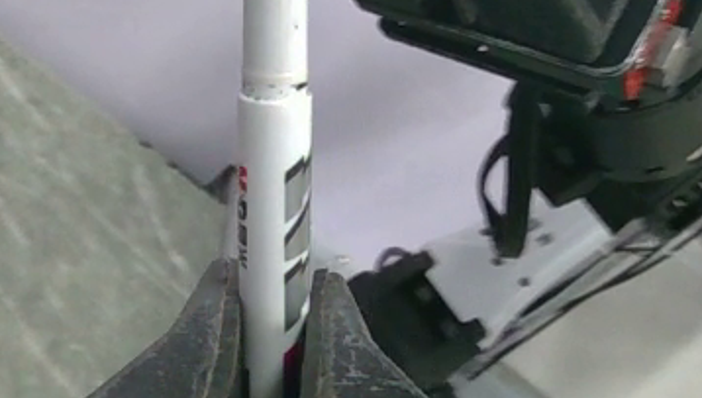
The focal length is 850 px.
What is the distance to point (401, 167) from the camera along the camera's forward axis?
76.7cm

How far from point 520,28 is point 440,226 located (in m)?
0.667

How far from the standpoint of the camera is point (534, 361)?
1.140 m

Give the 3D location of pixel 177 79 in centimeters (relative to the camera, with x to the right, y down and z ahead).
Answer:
(-14.5, -10.0, 70.1)

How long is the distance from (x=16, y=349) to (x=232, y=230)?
0.270 m

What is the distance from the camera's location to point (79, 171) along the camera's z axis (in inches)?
22.51

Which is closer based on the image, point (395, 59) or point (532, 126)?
point (532, 126)

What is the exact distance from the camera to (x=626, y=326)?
1.143 m

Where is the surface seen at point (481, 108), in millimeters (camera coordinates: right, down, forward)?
(113, -79, 741)

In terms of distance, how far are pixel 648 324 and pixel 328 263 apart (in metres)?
0.557

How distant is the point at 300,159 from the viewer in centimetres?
11.1

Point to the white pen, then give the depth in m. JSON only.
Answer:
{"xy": [273, 163], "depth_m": 0.110}

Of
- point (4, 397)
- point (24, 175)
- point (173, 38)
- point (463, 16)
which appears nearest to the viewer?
point (463, 16)

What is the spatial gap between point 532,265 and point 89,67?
41.0 cm

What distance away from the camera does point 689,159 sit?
0.262m

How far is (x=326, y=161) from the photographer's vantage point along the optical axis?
2.480 feet

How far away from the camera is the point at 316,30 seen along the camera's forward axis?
68.6 centimetres
